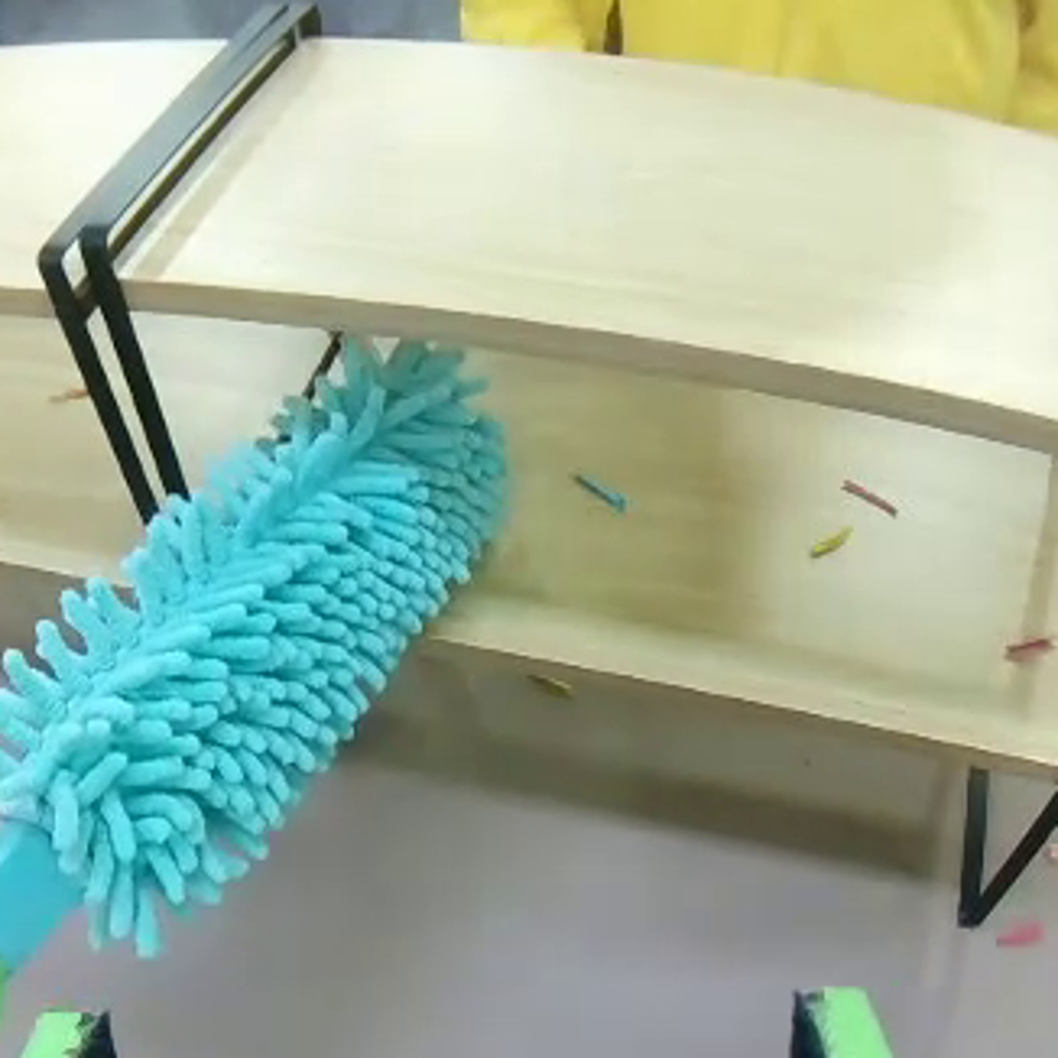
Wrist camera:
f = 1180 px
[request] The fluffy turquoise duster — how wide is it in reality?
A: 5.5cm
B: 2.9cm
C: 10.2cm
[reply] C
